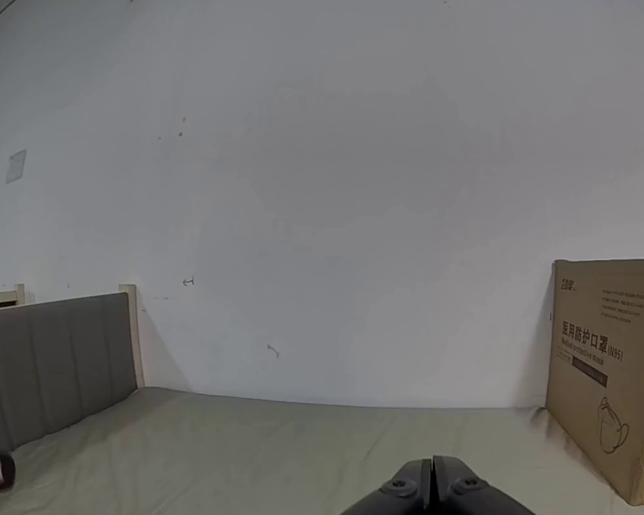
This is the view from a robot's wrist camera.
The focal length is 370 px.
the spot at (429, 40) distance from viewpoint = 112.1cm.
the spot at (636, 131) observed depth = 91.4cm.
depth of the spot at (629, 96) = 92.0cm.
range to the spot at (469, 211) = 107.3cm.
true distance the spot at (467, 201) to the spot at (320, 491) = 91.1cm.
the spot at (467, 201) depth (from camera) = 107.5cm.
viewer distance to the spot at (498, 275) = 104.4cm.
